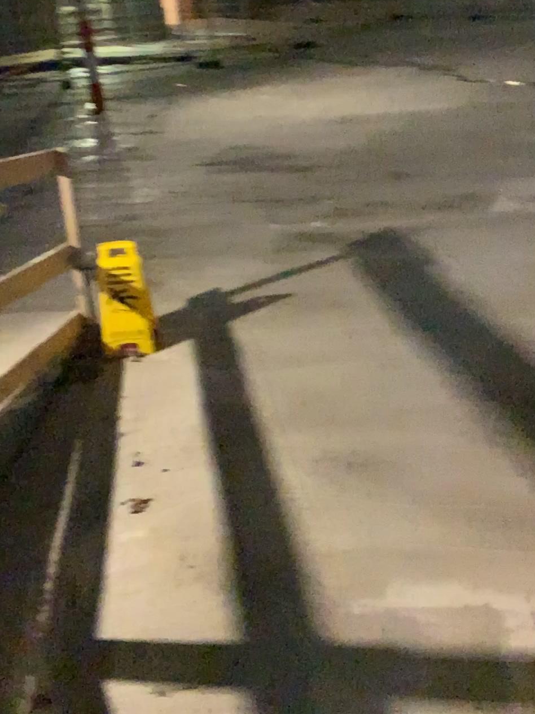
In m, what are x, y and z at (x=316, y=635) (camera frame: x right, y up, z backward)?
(0.16, -0.91, -3.02)

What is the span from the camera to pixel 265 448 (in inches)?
160

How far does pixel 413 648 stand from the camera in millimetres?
2925

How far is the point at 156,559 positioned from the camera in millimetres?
3449

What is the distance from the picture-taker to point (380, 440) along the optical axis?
159 inches

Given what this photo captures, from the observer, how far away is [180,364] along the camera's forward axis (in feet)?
16.0

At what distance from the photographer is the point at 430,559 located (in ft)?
10.8

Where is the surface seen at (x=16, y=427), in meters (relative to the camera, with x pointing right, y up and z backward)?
(-1.18, -0.33, -4.24)

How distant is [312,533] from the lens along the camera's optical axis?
138 inches

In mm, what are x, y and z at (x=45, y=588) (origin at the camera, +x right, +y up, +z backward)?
(-812, -844, -3340)

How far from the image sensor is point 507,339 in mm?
4776

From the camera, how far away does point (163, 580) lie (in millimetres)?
3338
